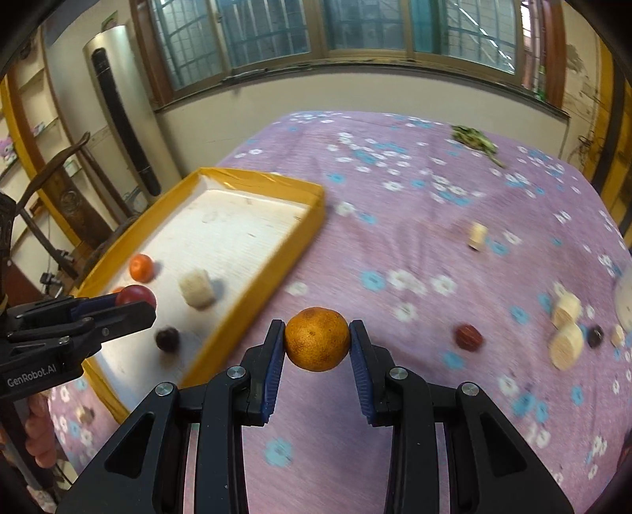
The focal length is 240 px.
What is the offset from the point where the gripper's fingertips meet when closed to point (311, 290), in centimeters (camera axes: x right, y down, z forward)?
(-0.4, -1.2, 9.8)

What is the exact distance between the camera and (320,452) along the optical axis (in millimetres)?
135

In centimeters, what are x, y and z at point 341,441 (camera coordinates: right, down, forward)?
(2.0, 12.7, 13.9)

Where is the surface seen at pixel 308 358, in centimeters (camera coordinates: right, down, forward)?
(-0.2, 4.2, 10.1)

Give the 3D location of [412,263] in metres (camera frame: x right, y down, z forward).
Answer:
(0.097, 0.000, 0.227)

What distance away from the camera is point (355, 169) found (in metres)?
0.358

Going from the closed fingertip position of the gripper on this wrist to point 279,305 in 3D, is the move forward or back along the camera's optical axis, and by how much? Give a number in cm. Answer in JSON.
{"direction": "forward", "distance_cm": 9.3}

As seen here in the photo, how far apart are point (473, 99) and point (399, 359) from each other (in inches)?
49.56

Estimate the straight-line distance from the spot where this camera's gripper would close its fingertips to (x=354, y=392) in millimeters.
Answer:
74

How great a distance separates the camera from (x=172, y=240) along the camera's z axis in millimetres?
298

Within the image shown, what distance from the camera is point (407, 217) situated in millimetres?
270

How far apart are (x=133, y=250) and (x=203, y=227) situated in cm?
11.6

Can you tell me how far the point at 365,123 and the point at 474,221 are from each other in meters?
0.367

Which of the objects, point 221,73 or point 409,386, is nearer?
point 409,386

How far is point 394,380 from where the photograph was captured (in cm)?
7.3

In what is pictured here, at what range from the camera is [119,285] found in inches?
10.07

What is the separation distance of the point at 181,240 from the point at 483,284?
1.199ft

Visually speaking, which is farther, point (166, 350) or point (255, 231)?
point (255, 231)

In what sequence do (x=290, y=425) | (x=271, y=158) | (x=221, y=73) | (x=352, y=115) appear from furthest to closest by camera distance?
(x=221, y=73) → (x=352, y=115) → (x=271, y=158) → (x=290, y=425)

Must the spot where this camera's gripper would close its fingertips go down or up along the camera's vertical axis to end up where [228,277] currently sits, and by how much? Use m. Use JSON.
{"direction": "up", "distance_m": 0.022}

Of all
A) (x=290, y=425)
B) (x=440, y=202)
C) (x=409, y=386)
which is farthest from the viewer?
(x=440, y=202)

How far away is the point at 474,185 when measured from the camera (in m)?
0.301

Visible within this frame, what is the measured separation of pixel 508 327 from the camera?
164 millimetres

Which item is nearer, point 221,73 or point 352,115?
point 352,115

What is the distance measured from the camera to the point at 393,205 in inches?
11.39

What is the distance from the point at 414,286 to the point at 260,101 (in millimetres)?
1435

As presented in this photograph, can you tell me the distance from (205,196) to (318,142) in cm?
23.4
